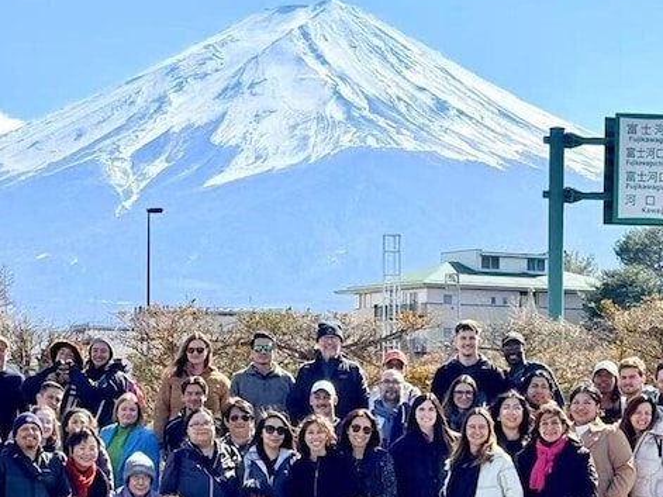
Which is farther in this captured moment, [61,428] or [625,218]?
[625,218]

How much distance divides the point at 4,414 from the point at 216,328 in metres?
7.38

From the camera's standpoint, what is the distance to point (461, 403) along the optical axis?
9.68m

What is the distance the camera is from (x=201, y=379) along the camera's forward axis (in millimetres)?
9787

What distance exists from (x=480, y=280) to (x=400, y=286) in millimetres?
3782

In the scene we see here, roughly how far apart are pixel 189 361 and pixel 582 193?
12002mm

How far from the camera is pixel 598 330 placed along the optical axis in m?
17.9

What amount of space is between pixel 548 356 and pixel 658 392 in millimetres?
6516

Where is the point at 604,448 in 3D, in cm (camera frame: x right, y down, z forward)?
(172, 126, 880)

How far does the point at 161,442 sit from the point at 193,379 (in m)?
0.71

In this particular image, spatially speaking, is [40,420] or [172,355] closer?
[40,420]

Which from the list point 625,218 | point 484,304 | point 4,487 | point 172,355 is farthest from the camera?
point 484,304

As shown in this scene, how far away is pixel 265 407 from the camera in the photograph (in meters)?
10.5

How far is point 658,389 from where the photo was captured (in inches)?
373

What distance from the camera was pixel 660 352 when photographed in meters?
14.0

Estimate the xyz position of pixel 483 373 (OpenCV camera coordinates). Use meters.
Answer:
(1.14, 0.94, 10.40)

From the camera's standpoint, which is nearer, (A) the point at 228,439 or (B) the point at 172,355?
(A) the point at 228,439

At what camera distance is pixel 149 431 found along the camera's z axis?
9595mm

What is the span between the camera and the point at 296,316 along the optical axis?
18.1m

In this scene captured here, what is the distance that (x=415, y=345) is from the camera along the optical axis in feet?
80.5

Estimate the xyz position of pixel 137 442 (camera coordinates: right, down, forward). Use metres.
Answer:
(-1.34, 1.35, 9.45)

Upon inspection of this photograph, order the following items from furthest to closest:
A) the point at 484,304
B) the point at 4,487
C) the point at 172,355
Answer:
the point at 484,304
the point at 172,355
the point at 4,487

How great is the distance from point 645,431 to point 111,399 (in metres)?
4.10
